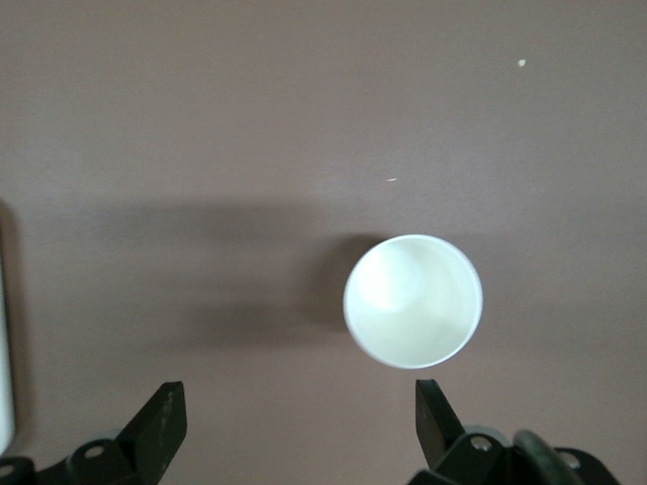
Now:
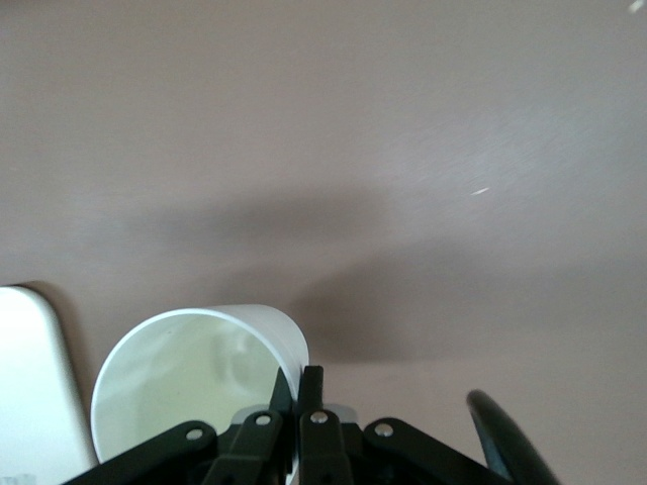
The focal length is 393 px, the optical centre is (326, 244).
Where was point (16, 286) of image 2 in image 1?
out of view
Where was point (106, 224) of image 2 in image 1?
[66, 150]
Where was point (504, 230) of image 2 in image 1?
[406, 214]
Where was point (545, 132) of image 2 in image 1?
[447, 143]
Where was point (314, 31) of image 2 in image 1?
[282, 24]
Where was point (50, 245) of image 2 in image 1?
[5, 159]
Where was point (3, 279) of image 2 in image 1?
out of view
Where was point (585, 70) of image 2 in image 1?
[483, 101]
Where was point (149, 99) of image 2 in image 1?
[128, 48]
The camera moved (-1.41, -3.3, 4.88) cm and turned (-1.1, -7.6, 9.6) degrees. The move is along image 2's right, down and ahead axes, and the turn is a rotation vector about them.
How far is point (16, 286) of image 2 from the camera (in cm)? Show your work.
Match in image 1: out of view, so can't triangulate
Estimated depth ~ 28.6 cm
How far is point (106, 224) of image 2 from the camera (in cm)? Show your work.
Match in image 1: (66, 150)
Lens distortion: small
Without the rotation = (66, 150) rotated by (1.1, 7.6, -9.6) degrees = (123, 187)
Shift in y = 187 - 224 = -37 px
Pixels from centre = 187 - 244 = -57 px
Depth = (focal length * move down - pixels from centre * move ahead) / shift = (393 * (-3.3) - (-57) * 4.88) / (-37) = (-1296.9 - (-278.16)) / (-37) = -1018.74 / (-37) = 27.5 cm
